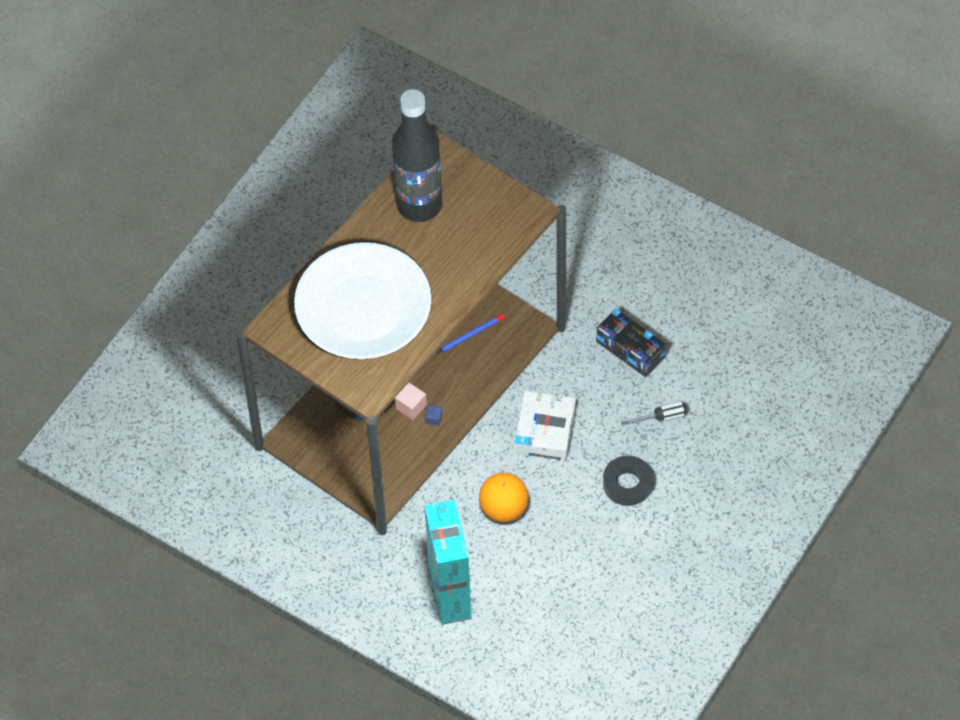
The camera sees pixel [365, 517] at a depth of four hundred twenty-nine centimetres.
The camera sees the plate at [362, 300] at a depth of four hundred twelve centimetres.
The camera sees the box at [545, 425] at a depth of four hundred thirty-three centimetres.
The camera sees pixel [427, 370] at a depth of four hundred forty centimetres.
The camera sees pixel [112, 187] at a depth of five hundred sixty-nine centimetres.
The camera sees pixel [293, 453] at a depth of four hundred thirty-four centimetres.
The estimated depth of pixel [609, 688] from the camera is four hundred sixteen centimetres.
